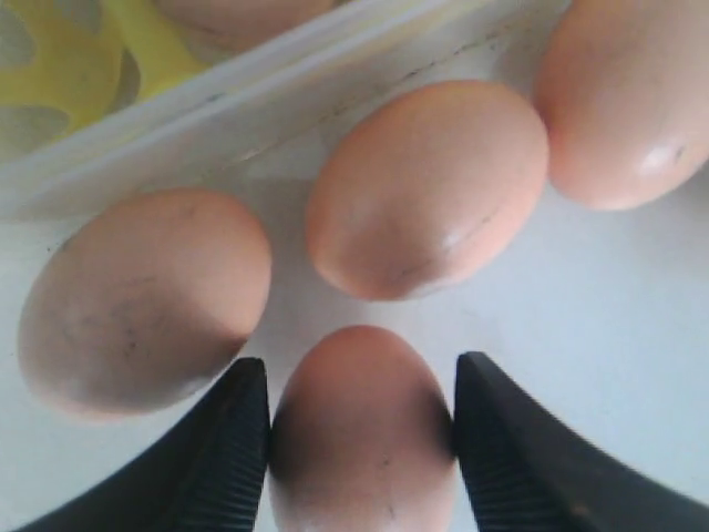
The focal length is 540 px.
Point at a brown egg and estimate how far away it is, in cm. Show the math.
Location: (362, 454)
Endpoints: (274, 428), (451, 428)
Size in pixels = 451 − 274 = 177 px
True size ≈ 3.5 cm
Depth = focal length × true size ÷ size in pixels = 540 × 3.5 ÷ 177 = 10.7 cm
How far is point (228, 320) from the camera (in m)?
0.11
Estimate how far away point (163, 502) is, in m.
0.07
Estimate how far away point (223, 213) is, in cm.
11.2
